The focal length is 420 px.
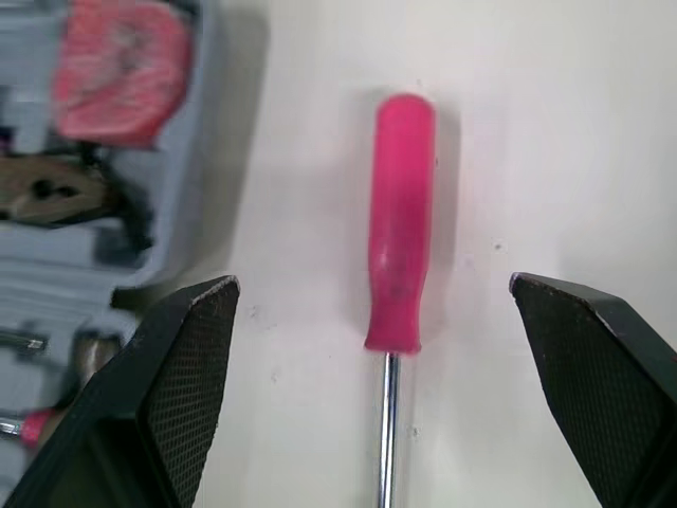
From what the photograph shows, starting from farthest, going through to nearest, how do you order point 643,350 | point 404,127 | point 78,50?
point 78,50, point 404,127, point 643,350

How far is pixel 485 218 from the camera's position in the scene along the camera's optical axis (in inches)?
5.48

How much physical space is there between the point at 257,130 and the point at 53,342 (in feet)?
0.360

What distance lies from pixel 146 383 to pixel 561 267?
123 mm

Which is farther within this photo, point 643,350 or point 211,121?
point 211,121

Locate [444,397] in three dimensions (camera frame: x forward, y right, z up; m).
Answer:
(0.133, 0.033, -0.046)

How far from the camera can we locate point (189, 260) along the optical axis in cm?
15.1

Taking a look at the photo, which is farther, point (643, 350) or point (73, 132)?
point (73, 132)

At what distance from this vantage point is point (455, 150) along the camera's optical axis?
14.4cm

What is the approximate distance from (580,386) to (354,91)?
4.76 inches

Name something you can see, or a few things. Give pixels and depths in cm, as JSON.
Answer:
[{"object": "pink-handled screwdriver", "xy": [401, 223], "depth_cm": 13.3}]

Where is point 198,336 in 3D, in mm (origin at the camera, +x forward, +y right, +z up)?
(75, -26, -15)

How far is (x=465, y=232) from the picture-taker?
140 millimetres

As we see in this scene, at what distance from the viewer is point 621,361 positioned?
65mm

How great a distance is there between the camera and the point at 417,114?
13.7cm

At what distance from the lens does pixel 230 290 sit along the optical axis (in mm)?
97

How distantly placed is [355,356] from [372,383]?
0.035 ft

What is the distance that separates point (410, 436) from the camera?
13.4 cm
